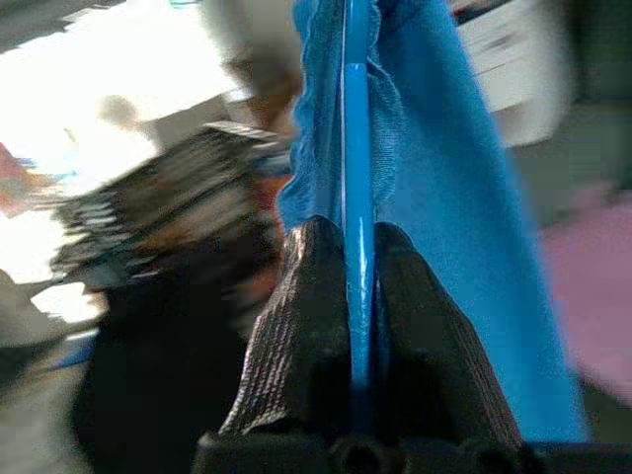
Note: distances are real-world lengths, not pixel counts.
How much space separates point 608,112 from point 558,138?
0.130 metres

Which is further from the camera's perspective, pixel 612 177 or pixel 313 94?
pixel 612 177

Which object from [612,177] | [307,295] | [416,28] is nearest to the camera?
[307,295]

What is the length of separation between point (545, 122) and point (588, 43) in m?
0.261

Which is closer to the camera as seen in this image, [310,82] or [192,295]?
[310,82]

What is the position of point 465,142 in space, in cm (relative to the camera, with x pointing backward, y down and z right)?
(-12.5, -2.8, 4.7)

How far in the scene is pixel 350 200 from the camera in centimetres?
7.8

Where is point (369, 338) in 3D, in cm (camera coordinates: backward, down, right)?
(-6.7, 1.8, 0.9)

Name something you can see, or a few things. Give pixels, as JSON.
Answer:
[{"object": "blue hanger", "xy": [355, 148]}]

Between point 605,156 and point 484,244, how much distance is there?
33.83 inches

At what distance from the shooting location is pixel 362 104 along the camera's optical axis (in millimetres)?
89

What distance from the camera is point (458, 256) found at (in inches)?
5.19

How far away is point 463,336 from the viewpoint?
0.203 feet

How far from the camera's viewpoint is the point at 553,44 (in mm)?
740

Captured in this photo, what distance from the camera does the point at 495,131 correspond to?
0.402 feet

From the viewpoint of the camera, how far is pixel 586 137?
2.652 feet

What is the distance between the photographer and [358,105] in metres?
0.088

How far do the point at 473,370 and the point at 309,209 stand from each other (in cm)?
8.8
